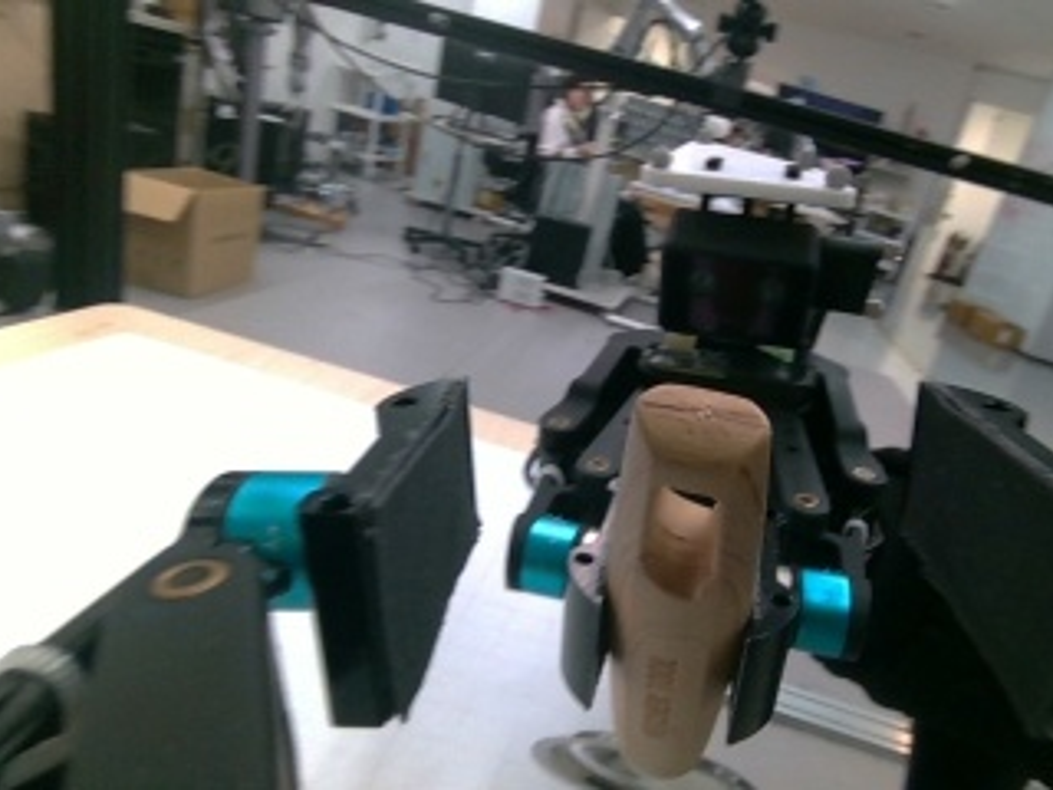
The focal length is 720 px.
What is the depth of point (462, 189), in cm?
405.7
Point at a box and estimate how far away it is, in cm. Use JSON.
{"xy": [192, 225], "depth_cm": 228.4}
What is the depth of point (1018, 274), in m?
4.876
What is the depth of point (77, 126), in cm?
115.3
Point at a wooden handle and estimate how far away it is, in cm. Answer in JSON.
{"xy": [682, 531], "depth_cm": 10.8}
